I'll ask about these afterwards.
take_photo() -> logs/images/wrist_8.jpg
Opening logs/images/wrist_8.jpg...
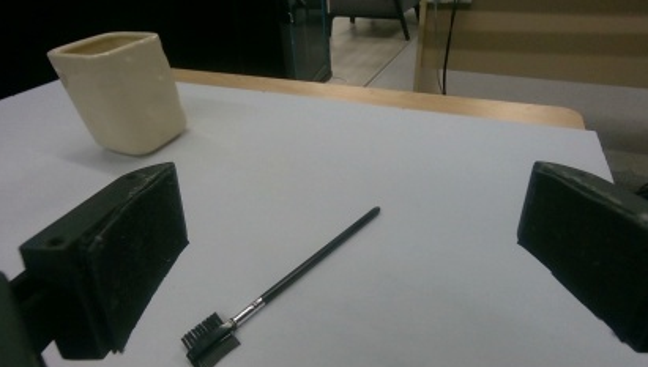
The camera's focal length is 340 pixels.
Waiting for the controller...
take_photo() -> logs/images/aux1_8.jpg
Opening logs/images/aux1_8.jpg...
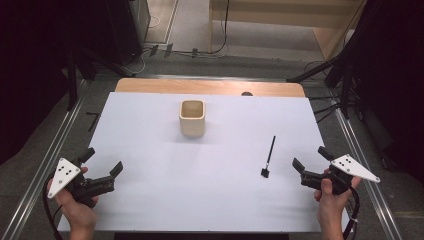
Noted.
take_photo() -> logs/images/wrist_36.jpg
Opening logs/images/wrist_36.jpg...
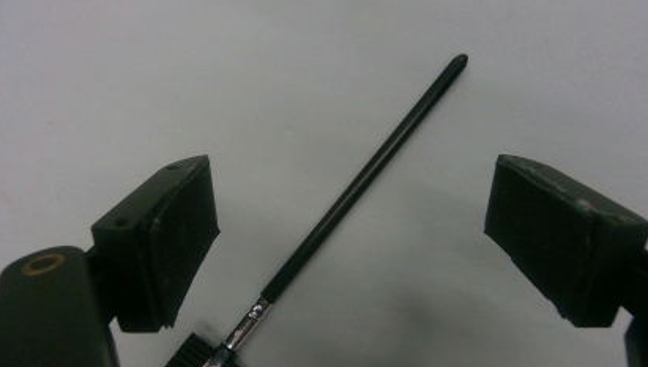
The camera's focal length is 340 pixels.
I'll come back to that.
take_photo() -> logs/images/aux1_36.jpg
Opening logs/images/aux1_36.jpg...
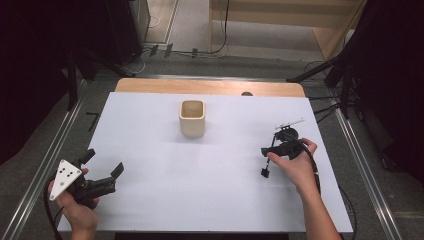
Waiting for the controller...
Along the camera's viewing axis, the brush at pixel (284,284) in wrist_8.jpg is 0.22 meters out.
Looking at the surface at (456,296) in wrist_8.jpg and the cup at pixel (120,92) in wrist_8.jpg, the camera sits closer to the surface at (456,296) in wrist_8.jpg.
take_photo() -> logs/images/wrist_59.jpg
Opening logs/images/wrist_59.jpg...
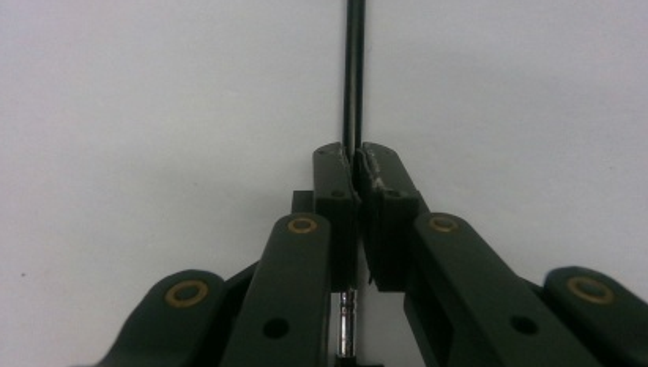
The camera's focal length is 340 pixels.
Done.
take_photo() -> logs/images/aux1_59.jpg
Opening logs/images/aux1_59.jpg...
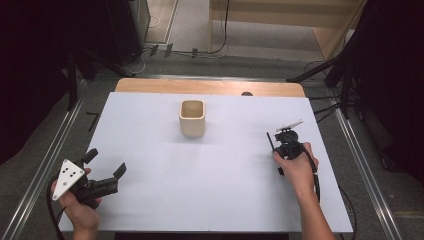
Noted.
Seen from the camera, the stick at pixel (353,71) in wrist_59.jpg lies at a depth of 0.11 meters.
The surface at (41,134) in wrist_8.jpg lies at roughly 0.43 meters from the camera.
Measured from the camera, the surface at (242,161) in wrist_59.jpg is 0.11 meters away.
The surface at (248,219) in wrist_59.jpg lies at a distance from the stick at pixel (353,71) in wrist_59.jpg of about 0.06 meters.
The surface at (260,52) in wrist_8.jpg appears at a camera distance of 1.58 meters.
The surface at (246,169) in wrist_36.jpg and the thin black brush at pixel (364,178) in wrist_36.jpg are 0.04 meters apart.
